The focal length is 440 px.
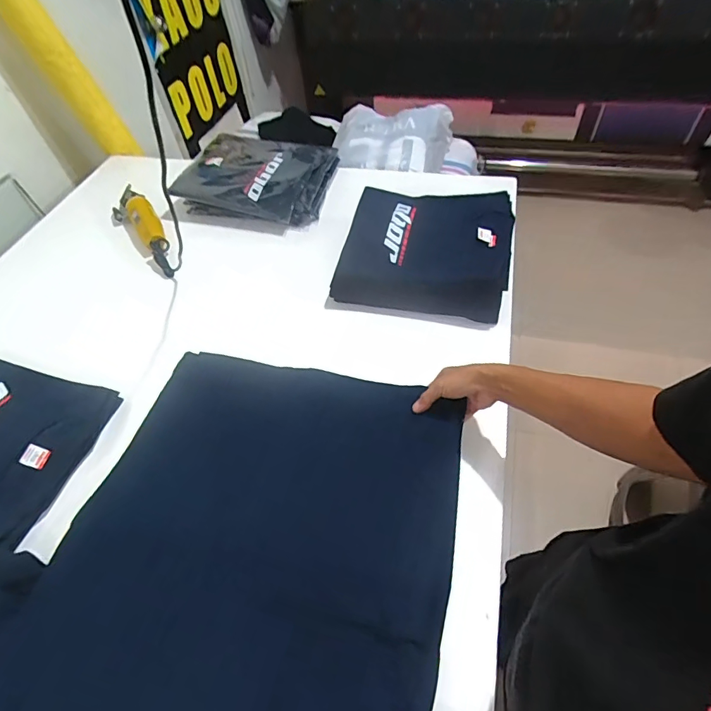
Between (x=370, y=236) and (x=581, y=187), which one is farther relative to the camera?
(x=581, y=187)

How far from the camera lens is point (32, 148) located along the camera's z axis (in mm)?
1232

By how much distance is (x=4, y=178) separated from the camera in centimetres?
119.5

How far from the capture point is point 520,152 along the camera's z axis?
87.61 inches

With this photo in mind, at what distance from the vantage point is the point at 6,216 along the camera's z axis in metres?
1.22

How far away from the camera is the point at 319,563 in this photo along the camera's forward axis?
0.63 m

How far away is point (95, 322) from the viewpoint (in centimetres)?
102.1

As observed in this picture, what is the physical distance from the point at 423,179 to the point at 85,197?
94.7 cm

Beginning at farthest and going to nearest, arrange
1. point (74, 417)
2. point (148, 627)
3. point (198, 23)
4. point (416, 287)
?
1. point (198, 23)
2. point (416, 287)
3. point (74, 417)
4. point (148, 627)

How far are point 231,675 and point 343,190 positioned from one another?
41.78 inches

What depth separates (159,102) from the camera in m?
1.77

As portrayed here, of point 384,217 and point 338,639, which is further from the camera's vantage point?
point 384,217

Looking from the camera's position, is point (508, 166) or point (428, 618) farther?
point (508, 166)

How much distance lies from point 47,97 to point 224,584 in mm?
1615

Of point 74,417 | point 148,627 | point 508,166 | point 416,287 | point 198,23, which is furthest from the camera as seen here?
point 508,166

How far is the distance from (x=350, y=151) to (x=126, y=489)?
3.285 feet

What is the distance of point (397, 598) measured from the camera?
0.59 metres

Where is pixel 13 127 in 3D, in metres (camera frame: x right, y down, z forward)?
(-0.921, -0.614, 1.175)

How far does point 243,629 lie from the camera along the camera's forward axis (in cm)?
57.6

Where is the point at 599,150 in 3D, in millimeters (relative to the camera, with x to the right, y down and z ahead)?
(1337, -1126, 2392)

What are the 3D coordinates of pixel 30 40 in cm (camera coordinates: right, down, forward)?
(-82.8, -80.2, 111.2)

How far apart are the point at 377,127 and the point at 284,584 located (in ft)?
3.87

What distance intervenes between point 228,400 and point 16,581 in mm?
368
